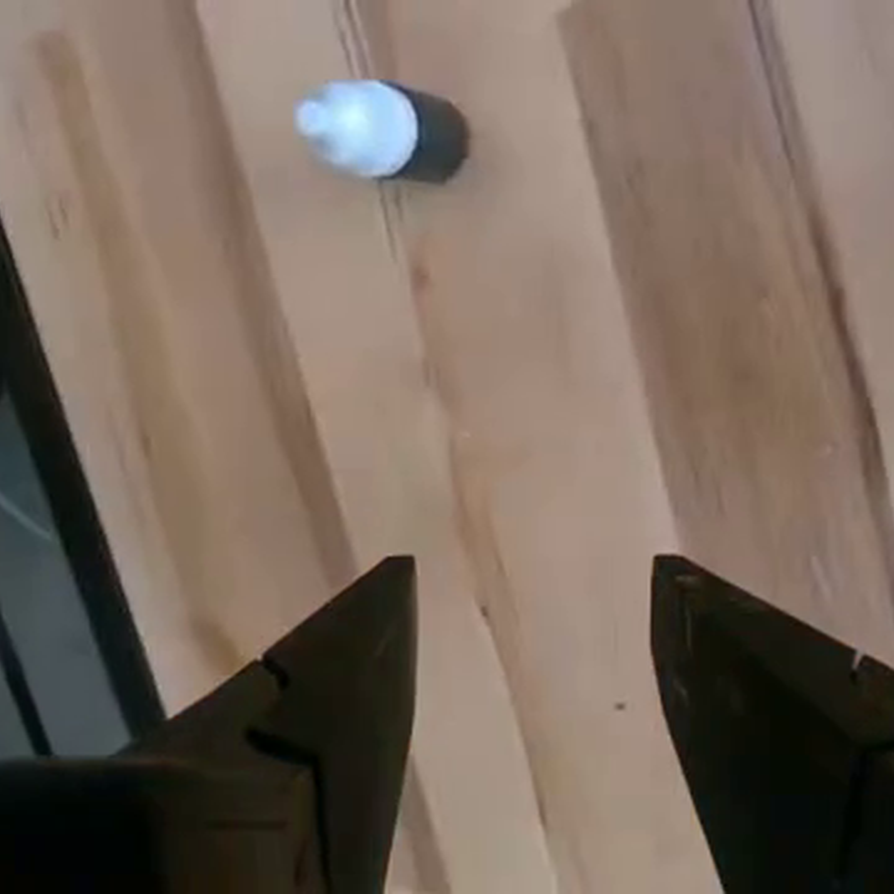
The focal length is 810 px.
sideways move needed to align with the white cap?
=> left by 3.0 centimeters
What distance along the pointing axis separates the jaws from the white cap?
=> approximately 6.5 centimeters
